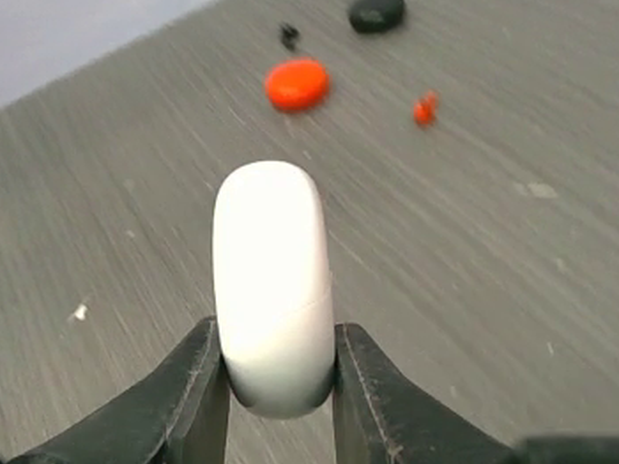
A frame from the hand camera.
What does the white round charging case measure lengthwise in millimetres? Roughly is fine. Just the number. 47
Estimate depth: the red disc at (298, 85). Answer in millimetres. Roughly is fine. Just the number. 524
The tiny red earbud or the black disc at (375, 7): which one is farther away from the camera? black disc
Planning a pinch grasp on the red disc at (298, 85): how wide is it in millimetres? Roughly is fine. Just the number. 51
